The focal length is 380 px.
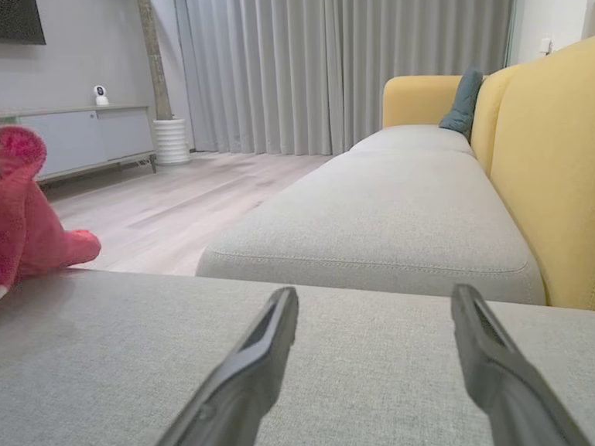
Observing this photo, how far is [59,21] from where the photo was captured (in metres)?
2.918

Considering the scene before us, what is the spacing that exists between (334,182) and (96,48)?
9.762ft

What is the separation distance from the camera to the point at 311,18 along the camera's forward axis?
360.9 cm

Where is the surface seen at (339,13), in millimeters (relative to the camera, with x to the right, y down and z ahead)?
(379, -1826, 3525)

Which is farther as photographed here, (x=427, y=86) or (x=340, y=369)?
(x=427, y=86)

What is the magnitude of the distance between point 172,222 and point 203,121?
8.301 feet

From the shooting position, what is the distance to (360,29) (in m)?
3.497

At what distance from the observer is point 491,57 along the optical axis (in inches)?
124.56

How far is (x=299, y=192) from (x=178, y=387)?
64.4 cm

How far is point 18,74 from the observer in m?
2.677

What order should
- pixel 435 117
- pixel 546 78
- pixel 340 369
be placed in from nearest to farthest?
pixel 340 369 < pixel 546 78 < pixel 435 117

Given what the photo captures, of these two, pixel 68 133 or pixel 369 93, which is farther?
pixel 369 93

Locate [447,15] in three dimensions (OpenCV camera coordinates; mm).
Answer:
(1256, -1746, 3211)

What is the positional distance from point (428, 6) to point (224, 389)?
3.839 m

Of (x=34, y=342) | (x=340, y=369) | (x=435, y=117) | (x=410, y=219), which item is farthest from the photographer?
(x=435, y=117)

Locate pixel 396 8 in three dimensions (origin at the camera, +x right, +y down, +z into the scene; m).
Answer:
(0.848, -1.824, 3.346)

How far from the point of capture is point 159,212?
217.1 centimetres

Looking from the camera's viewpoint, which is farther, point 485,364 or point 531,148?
point 531,148

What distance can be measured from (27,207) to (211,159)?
3.493m

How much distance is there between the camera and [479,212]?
688 millimetres

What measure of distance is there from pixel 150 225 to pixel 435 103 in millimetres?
1887

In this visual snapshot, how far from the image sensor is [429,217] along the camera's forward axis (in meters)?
0.640

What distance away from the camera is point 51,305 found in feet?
1.350
